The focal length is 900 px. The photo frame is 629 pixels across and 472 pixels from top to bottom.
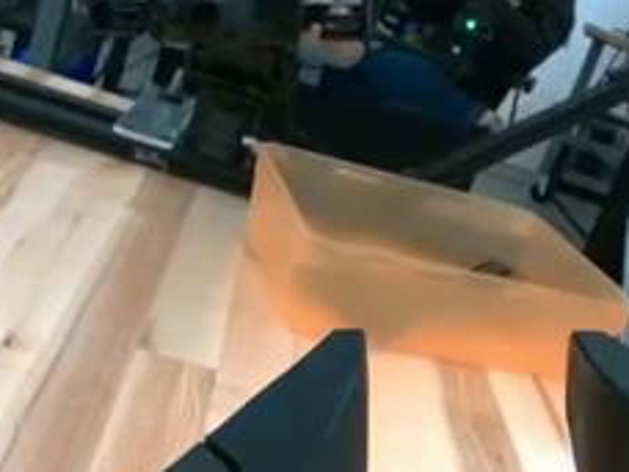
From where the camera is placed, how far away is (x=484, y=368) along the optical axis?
584 mm

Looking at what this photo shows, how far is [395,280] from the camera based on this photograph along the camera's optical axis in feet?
1.799

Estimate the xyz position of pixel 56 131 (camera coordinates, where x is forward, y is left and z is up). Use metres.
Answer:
(0.731, 0.204, 0.084)

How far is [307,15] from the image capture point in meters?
0.572

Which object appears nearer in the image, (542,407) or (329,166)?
(542,407)

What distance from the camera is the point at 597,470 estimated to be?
0.303 ft

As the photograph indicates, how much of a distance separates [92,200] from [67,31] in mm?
1631

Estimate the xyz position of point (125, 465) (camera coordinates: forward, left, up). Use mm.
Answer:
(383, 78, -96)

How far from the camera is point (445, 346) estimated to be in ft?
1.892

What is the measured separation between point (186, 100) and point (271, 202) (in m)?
0.305

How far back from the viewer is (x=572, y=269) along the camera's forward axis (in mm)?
678

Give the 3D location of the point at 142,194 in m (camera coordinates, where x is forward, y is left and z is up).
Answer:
(0.677, 0.126, 0.031)

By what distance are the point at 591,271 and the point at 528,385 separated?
127 millimetres

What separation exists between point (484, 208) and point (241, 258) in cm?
23.4

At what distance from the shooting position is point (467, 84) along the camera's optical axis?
2.308 meters

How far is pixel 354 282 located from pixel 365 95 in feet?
5.410

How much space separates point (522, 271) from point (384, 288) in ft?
0.691

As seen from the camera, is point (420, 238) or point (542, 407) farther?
point (420, 238)

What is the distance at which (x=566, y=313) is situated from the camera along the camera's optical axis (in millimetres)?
584

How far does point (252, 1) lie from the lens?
0.529 metres
